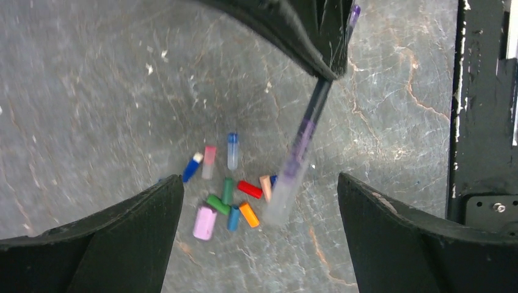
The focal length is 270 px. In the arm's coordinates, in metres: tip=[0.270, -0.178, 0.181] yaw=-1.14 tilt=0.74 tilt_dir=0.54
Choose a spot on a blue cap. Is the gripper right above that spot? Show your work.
Blue cap: at (233, 135)
Going straight down, the gripper lands at: (274, 141)
Error right in the picture ~ -0.048 m
Error up in the picture ~ 0.008 m
Picture right, in the arm's axes = (cos(yaw), sin(yaw)) = (cos(-1.14), sin(-1.14)) = (0.418, -0.909)
Picture up, in the arm's axes = (-sin(yaw), cos(yaw)) = (0.909, 0.418)
Move = error right * picture right + error up * picture up = -0.048 * (0.418, -0.909) + 0.008 * (0.909, 0.418) = (-0.013, 0.047) m
Target = tip + move = (0.270, -0.178) + (-0.013, 0.047) = (0.257, -0.131) m
Length of the move = sqrt((-0.013)**2 + 0.047**2) = 0.049 m
Lined up (within 0.02 m)? 0.049 >= 0.02, so no
